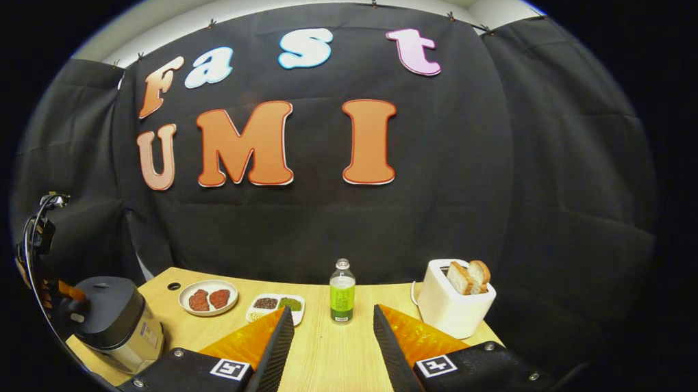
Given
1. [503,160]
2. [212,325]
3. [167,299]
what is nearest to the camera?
[212,325]

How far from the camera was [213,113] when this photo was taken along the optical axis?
2.032 feet

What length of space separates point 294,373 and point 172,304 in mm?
496

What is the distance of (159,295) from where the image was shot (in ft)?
1.570

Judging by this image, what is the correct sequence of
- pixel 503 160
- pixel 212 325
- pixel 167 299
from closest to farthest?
1. pixel 212 325
2. pixel 167 299
3. pixel 503 160

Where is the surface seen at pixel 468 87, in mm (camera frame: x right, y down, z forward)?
(456, -471, 640)

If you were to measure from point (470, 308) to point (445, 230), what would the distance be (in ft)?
1.318

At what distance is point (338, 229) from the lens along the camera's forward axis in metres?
0.720

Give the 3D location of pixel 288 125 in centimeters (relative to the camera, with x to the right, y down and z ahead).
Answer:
(-19.1, -26.1, 65.5)

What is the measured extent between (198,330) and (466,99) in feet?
3.906

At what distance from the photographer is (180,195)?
68.4 centimetres

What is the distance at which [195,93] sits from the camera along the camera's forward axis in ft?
1.977

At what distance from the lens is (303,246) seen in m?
0.730

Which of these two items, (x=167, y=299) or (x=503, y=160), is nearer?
(x=167, y=299)

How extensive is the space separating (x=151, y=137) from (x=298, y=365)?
1088mm

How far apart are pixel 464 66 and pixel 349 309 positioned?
103.2cm

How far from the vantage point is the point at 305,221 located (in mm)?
715

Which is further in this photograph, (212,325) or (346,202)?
(346,202)

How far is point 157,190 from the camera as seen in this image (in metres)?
0.679

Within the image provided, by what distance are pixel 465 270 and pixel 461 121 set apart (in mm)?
558

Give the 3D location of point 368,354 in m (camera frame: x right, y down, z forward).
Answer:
(0.053, 0.397, 0.365)

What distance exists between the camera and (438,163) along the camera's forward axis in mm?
685
